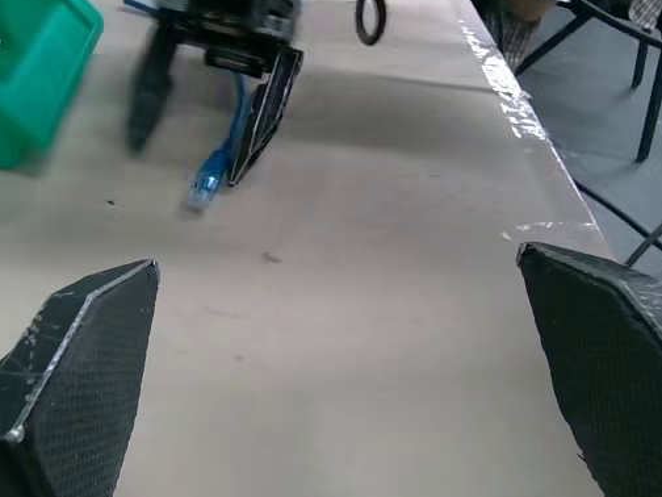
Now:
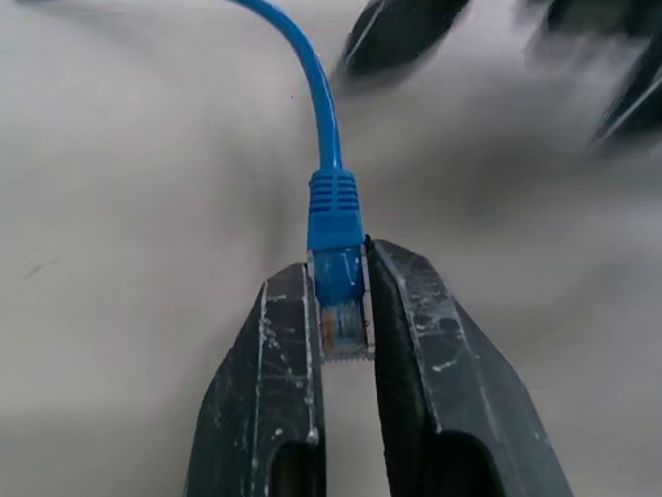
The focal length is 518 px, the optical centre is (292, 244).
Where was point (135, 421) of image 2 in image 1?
[181, 194]
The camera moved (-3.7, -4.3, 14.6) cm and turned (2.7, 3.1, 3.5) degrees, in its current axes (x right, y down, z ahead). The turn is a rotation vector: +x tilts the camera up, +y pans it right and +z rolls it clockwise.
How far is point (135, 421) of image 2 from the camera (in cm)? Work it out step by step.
Match in image 1: (181, 194)
Lens distortion: small
Without the rotation = (181, 194) rotated by (-2.7, -3.1, -3.5) degrees = (150, 226)
Shift in y = 226 - 421 = -195 px
Pixels from centre = 226 - 244 = -18 px
Depth = (focal length · move down - pixels from centre · move ahead) / shift = (518 · (-4.3) - (-18) · 14.6) / (-195) = (-2227.4 - (-262.8)) / (-195) = -1964.6 / (-195) = 10.1 cm
